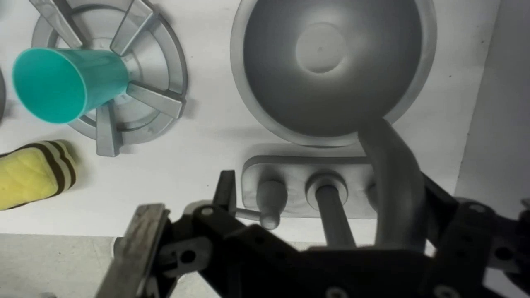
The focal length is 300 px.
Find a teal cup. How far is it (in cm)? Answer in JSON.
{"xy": [99, 74], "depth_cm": 22.3}
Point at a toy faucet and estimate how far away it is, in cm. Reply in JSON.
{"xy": [334, 214], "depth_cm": 23.1}
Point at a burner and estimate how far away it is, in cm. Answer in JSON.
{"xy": [177, 68], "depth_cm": 25.9}
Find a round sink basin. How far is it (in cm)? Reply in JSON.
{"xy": [240, 70], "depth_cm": 25.1}
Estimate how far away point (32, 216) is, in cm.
33.6
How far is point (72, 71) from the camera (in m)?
0.24
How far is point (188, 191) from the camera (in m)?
0.31
